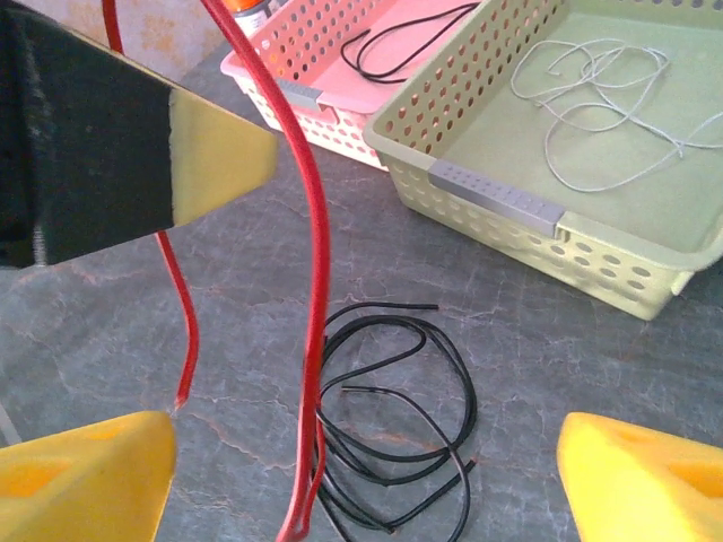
closer one (the spot at pixel (80, 42), the spot at pixel (541, 256)):
spot at pixel (80, 42)
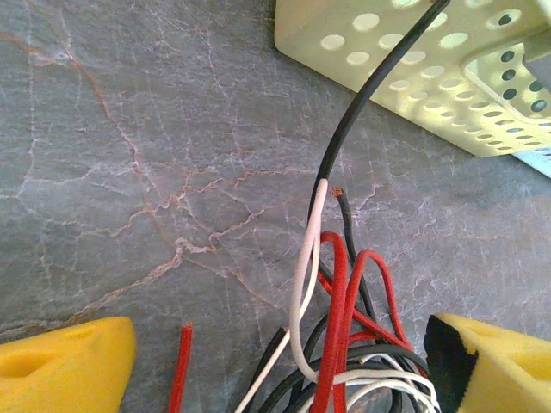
closer one (the spot at pixel (77, 244), the spot at pixel (202, 64)):
spot at pixel (77, 244)
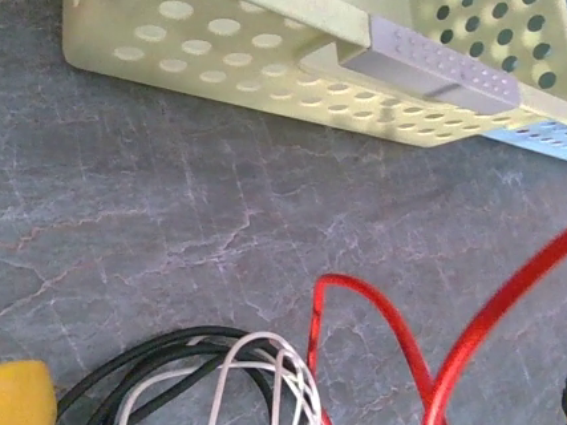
closer one (the spot at pixel (41, 81), the spot at pixel (250, 246)):
spot at pixel (41, 81)
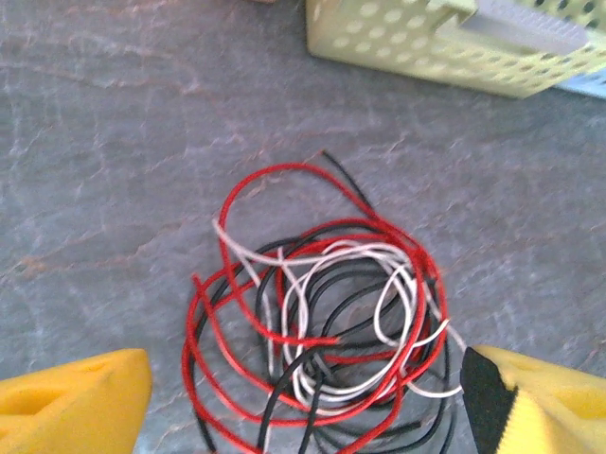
closer one (the spot at pixel (240, 210), the spot at pixel (397, 175)):
spot at pixel (240, 210)
